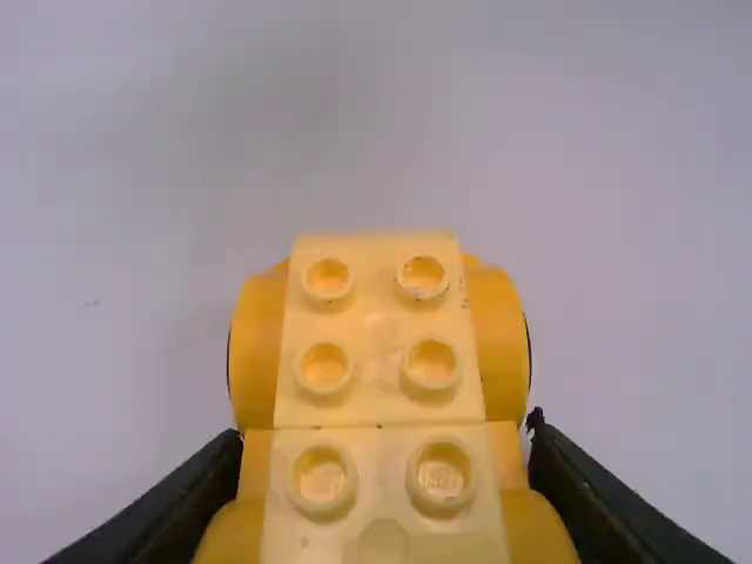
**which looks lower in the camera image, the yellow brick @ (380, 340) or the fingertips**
the fingertips

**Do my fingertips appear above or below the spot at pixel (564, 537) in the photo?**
above

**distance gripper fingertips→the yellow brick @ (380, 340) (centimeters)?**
approximately 4 centimeters

